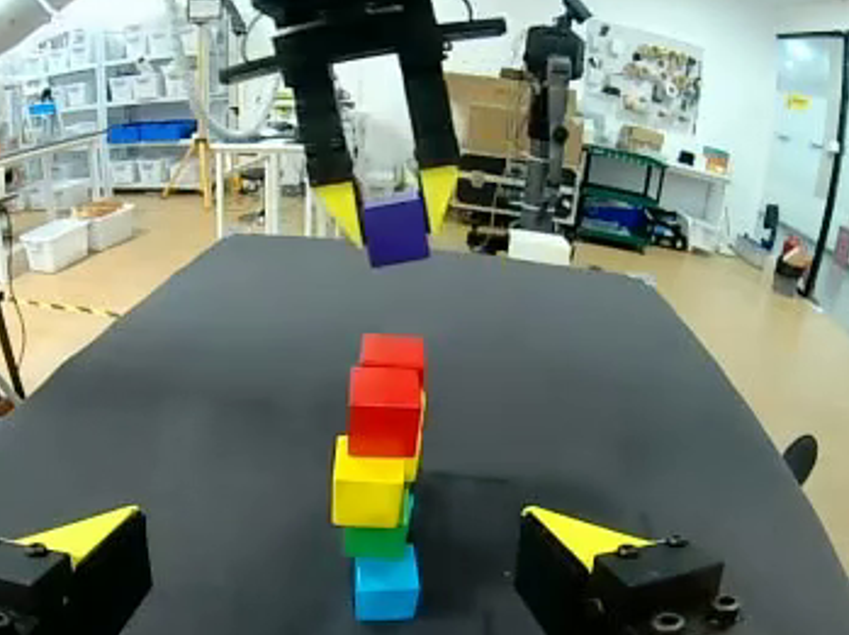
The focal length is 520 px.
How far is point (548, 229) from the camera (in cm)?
271.5
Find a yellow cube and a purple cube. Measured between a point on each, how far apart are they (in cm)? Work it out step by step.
Yellow cube: pixel (366, 485), depth ≈ 21.1 cm
Purple cube: pixel (392, 220), depth ≈ 24.0 cm
Offset across the image ≈ 11.9 cm
Depth offset = 24.0 - 21.1 = 2.9 cm
Distance = sqrt(offset across the image^2 + depth offset^2) = sqrt(11.9^2 + 2.9^2) = 12.2 cm
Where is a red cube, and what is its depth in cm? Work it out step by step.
Position in the image: (388, 395)
Edges: (382, 455), (387, 367)
Size in the image = sqrt((387 - 382)^2 + (455 - 367)^2) = 88 px
True size ≈ 3.9 cm
Distance from the camera = focal length * true size / size in the image = 520 * 3.9 / 88 = 23.0 cm
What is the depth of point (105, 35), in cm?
378.8
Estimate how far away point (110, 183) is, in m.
4.280
